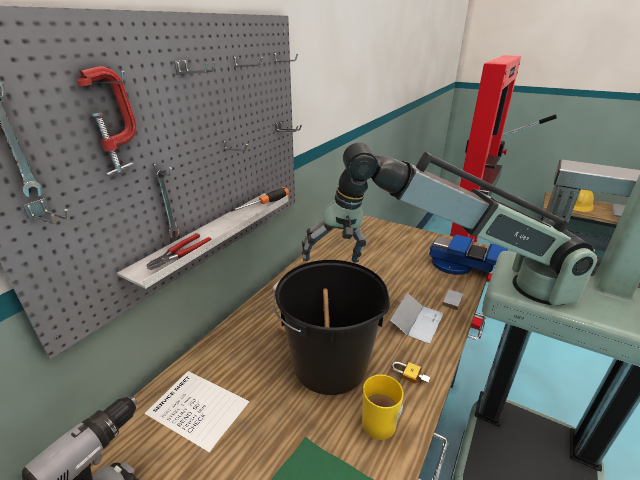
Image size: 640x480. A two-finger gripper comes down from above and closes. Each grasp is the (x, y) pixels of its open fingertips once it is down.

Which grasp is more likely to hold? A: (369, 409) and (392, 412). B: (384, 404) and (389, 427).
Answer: B

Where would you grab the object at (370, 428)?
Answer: [[360, 406], [401, 415]]

